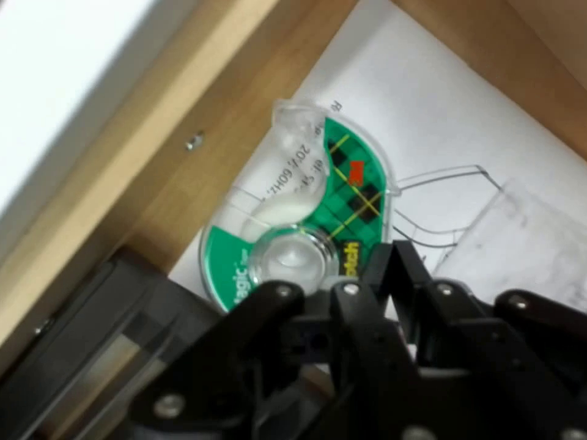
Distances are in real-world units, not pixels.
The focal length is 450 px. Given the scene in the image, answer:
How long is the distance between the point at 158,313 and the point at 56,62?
0.129 m

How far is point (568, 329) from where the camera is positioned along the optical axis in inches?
4.18

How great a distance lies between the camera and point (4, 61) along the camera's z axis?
0.256ft

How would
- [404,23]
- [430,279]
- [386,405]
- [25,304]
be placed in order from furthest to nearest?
[404,23] > [430,279] > [25,304] > [386,405]

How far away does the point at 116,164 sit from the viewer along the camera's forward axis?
0.340 feet

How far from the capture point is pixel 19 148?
83mm

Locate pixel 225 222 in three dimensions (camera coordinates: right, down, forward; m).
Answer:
(-0.027, 0.001, 0.180)

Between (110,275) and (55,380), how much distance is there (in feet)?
0.193

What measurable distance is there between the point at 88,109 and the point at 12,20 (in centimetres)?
1.8

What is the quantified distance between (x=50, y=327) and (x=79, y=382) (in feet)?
0.104

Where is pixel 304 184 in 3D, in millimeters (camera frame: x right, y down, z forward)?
(4, -14, 174)

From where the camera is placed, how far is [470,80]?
17.4 centimetres

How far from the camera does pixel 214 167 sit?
183 millimetres

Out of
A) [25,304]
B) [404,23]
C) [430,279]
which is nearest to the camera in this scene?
[25,304]

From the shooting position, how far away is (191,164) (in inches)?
7.14

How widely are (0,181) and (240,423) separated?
0.211 feet

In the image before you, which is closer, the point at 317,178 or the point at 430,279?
the point at 430,279

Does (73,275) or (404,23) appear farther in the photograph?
(404,23)

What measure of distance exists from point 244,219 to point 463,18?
11.4 centimetres

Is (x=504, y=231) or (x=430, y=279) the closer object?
(x=430, y=279)

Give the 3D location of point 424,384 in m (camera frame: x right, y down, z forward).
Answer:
(0.025, 0.031, 0.084)

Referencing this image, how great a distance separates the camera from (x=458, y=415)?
3.20 inches

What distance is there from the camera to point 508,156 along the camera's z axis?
0.183 m
